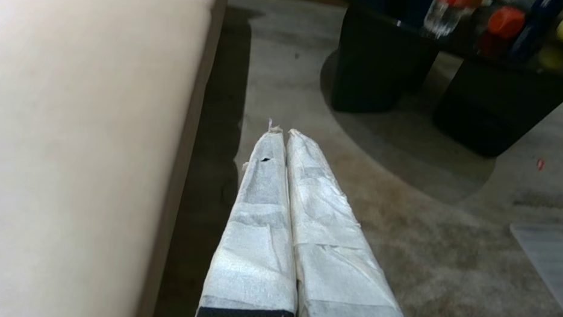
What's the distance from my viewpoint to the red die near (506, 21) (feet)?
3.0 feet
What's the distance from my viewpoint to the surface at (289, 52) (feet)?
5.3 feet
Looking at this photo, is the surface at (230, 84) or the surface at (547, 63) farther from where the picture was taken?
the surface at (230, 84)
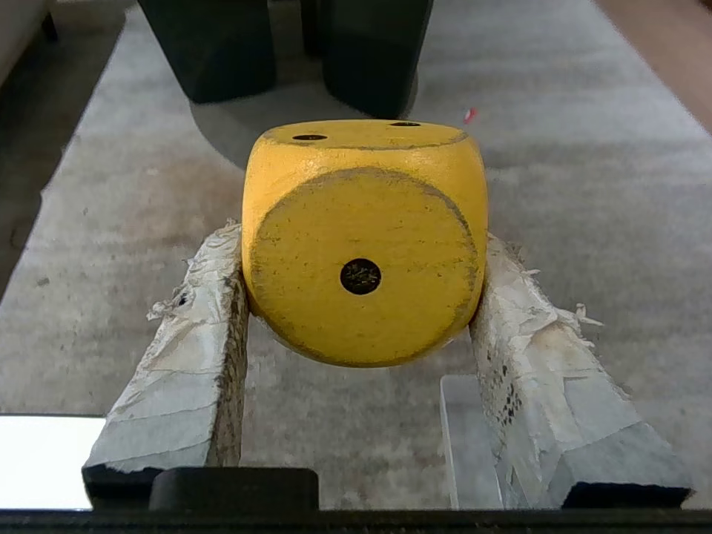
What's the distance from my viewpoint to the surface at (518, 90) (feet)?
4.2 feet
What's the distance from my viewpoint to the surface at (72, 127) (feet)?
3.9 feet
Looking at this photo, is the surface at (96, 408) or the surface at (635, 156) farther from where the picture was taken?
the surface at (635, 156)
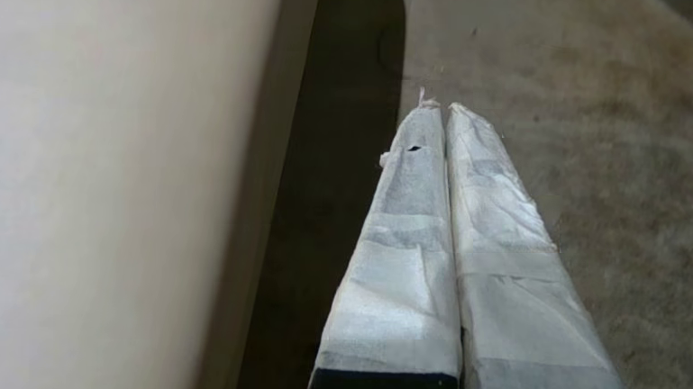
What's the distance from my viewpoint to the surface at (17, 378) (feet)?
0.9 feet
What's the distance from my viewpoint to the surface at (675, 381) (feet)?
2.3 feet
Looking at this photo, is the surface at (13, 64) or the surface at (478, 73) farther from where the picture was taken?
the surface at (478, 73)
